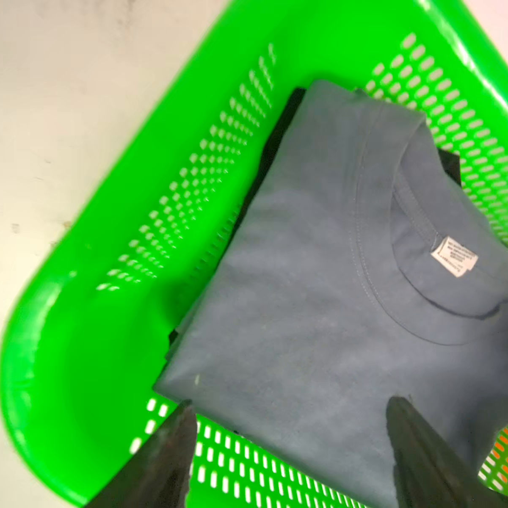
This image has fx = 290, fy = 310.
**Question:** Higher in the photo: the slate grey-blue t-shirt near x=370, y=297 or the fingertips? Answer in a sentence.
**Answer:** The slate grey-blue t-shirt near x=370, y=297 is higher in the photo.

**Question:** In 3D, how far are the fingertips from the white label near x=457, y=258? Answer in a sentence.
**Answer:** The gap from the gripper tips to the white label near x=457, y=258 is around 15.3 cm.

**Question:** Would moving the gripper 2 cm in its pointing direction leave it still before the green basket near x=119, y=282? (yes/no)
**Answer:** yes

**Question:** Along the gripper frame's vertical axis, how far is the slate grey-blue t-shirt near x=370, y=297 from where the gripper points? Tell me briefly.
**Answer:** Move 2.2 cm down.

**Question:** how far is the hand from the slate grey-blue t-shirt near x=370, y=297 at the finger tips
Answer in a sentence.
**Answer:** The separation between the fingertips and the slate grey-blue t-shirt near x=370, y=297 measures 10.6 cm.

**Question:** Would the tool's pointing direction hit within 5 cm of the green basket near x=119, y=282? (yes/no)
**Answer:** no

